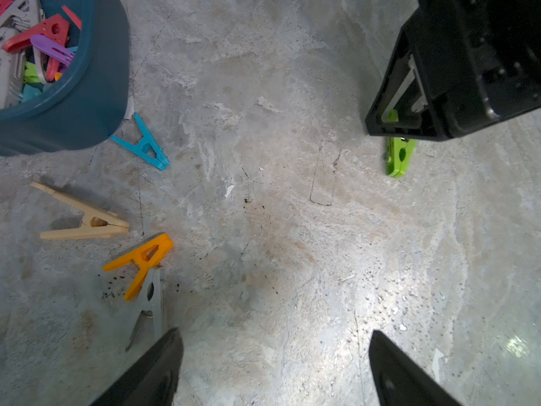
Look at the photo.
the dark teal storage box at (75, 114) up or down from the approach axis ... up
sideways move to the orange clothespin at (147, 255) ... 97 millimetres to the left
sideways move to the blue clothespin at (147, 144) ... 103 millimetres to the left
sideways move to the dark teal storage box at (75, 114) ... 127 millimetres to the left
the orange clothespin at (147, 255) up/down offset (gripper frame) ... 22 millimetres down
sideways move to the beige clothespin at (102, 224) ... 132 millimetres to the left
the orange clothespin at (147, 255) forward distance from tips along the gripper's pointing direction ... 77 millimetres
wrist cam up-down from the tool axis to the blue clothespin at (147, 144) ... 47 millimetres up
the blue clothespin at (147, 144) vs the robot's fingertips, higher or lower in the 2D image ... higher
